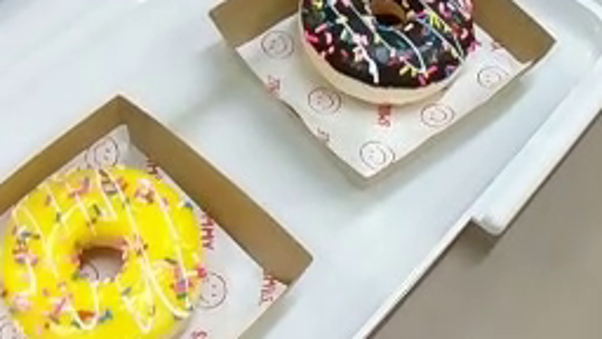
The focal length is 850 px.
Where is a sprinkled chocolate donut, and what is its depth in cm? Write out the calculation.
Location: (384, 20)
Opposite edges: (302, 24), (471, 24)
Span in the image = 471 - 302 = 169 px
Actual span ≈ 9.0 cm
Distance = focal length · actual span / span in the image = 850 · 9.0 / 169 = 45.3 cm
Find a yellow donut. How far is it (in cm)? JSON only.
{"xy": [81, 316], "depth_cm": 33.1}
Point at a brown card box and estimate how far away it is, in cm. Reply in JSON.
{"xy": [212, 191], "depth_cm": 38.7}
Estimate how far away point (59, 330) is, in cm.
32.8
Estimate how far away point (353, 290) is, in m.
0.388
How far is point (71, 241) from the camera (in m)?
0.349
